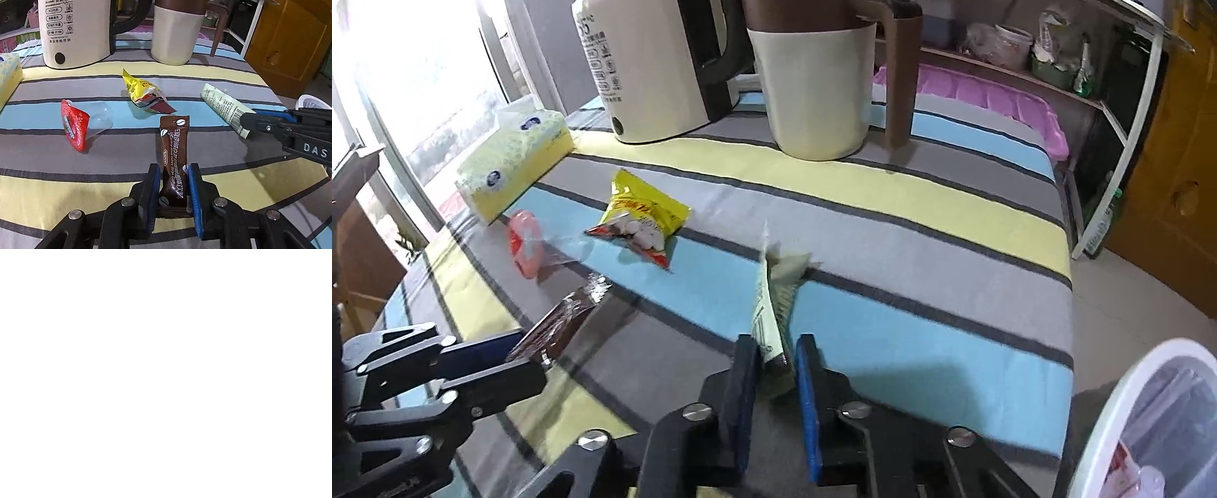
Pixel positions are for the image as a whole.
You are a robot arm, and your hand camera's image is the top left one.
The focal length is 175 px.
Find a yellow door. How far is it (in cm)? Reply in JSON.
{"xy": [305, 9], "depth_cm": 79.4}
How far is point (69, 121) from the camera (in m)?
0.128
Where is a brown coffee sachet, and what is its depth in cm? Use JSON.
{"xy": [173, 151], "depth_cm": 13.1}
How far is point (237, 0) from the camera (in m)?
1.025
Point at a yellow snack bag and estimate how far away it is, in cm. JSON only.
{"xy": [143, 94], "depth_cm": 16.6}
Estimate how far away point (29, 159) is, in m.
0.121
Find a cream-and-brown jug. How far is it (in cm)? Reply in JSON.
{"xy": [177, 26], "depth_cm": 23.3}
